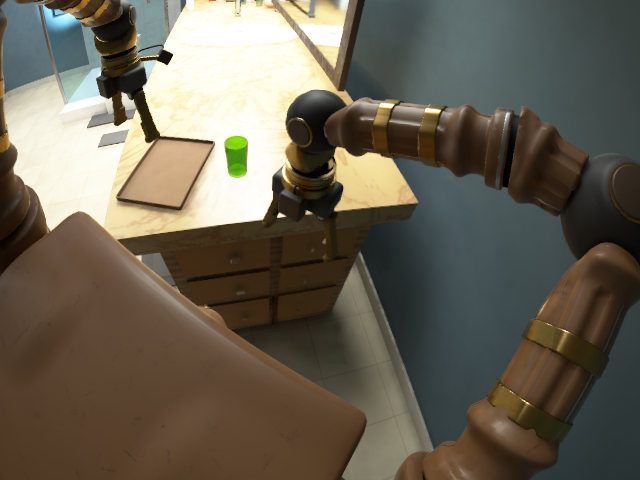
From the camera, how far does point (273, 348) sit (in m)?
1.482

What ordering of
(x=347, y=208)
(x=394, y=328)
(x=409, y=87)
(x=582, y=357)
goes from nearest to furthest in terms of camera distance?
(x=582, y=357)
(x=347, y=208)
(x=409, y=87)
(x=394, y=328)

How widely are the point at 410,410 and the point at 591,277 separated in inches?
59.52

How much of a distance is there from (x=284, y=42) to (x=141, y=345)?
1964 mm

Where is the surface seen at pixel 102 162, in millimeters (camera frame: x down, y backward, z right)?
(-648, -2063, -1818)

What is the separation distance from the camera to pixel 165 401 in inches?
5.93

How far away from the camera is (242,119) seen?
104.8 centimetres

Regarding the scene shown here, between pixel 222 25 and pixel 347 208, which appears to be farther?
pixel 222 25

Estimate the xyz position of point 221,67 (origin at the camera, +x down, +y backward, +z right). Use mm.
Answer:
(-863, -1315, -493)

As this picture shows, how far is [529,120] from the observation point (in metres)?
0.177

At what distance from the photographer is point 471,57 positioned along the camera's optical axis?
0.736 metres

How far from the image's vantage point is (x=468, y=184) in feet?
2.891

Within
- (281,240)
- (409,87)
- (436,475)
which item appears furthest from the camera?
(409,87)

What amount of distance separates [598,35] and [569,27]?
0.081 meters

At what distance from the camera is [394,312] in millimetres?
1475

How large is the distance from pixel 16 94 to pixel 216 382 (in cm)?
583.5

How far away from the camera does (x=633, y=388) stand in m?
0.359

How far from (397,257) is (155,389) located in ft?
4.322

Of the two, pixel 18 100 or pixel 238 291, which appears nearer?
pixel 238 291

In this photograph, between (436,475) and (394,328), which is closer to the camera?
(436,475)

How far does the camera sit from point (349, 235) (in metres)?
1.027

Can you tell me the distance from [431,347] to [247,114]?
119.2 cm

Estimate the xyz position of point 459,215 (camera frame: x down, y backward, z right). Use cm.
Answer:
(-8.1, -94.6, 46.3)
